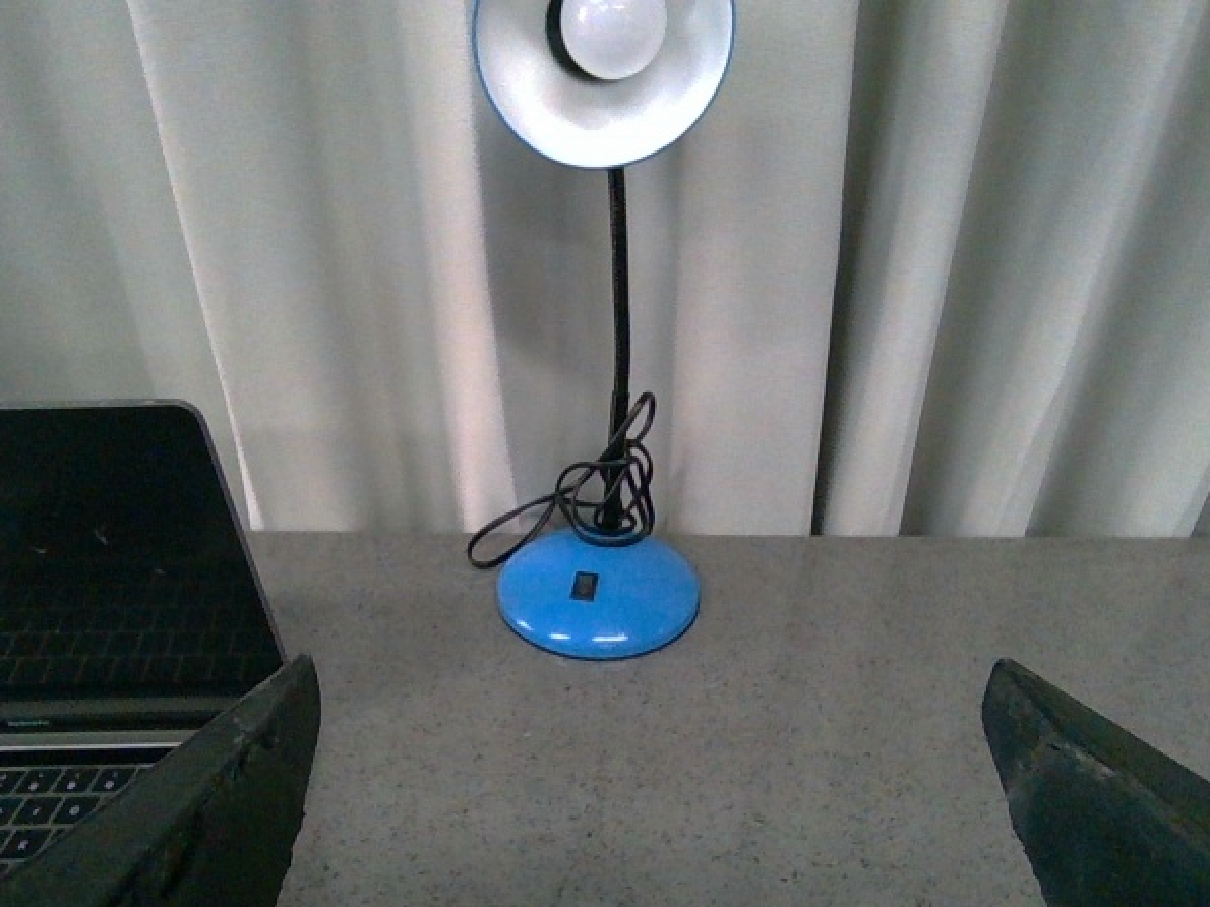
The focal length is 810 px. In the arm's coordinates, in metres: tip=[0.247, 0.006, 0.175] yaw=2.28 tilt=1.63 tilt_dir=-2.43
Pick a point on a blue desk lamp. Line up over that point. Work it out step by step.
Blue desk lamp: at (602, 580)
Going straight down, the gripper lands: below the picture
Error right in the picture ≈ 0.007 m
Error up in the picture ≈ 0.369 m
Picture right, in the arm's axes = (cos(yaw), sin(yaw)) = (cos(2.28), sin(2.28)) = (-0.651, 0.759)
Picture up, in the arm's axes = (-sin(yaw), cos(yaw)) = (-0.759, -0.651)
Move = error right * picture right + error up * picture up = 0.007 * (-0.651, 0.759) + 0.369 * (-0.759, -0.651) = (-0.285, -0.235) m
New position = tip + move = (0.247, 0.006) + (-0.285, -0.235) = (-0.038, -0.229) m
Distance to move = sqrt((-0.285)^2 + (-0.235)^2) = 0.369 m
Lined up already (within 0.02 m)? 0.369 >= 0.02, so no
